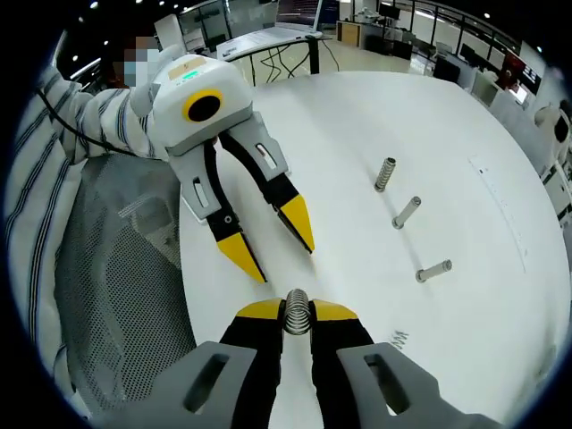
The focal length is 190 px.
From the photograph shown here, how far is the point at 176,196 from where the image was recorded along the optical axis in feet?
0.95

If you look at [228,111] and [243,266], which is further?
[243,266]

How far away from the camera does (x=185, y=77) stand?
0.241ft

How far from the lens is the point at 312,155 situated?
11.30 inches

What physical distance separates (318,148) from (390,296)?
0.793 ft

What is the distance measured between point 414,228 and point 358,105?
0.983ft

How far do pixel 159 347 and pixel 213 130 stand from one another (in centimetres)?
25.6

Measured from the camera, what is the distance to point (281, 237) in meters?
0.23

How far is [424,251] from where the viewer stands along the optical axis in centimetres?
20.1

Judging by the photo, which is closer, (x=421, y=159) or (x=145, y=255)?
(x=145, y=255)

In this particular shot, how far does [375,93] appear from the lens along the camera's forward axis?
386 millimetres

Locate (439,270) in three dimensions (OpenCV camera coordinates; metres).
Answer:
(0.147, 0.053, 0.145)

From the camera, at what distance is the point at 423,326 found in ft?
0.52

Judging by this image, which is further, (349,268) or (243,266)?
(349,268)

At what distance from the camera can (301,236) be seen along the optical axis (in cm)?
15.3

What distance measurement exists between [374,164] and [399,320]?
22.4 centimetres

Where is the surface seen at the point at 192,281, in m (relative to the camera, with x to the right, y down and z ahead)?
(-0.133, 0.082, 0.212)

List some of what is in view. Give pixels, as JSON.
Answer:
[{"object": "mesh chair", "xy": [116, 269]}]
